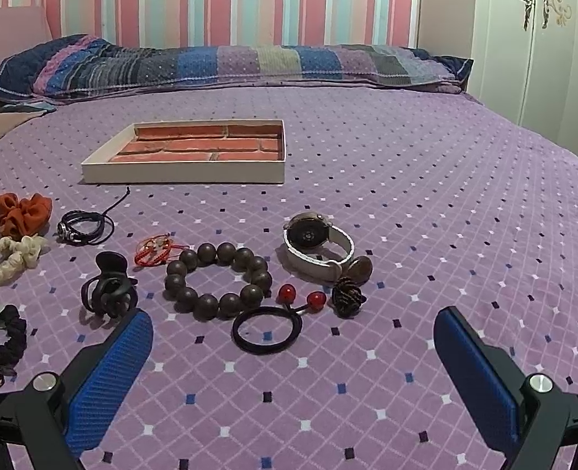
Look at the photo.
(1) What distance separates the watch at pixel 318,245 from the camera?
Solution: approximately 0.367 m
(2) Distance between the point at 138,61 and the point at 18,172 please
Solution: approximately 0.895 m
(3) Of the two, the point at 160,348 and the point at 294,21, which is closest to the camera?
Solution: the point at 160,348
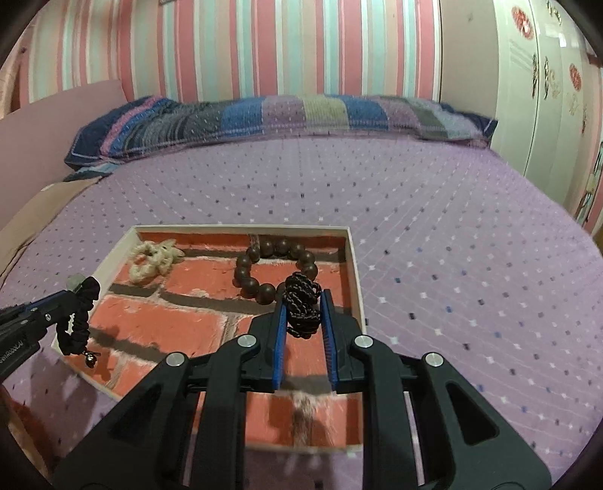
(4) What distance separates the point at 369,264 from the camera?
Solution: approximately 0.285 m
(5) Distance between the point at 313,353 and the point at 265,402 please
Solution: approximately 0.063 m
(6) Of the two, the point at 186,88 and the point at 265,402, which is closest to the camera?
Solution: the point at 265,402
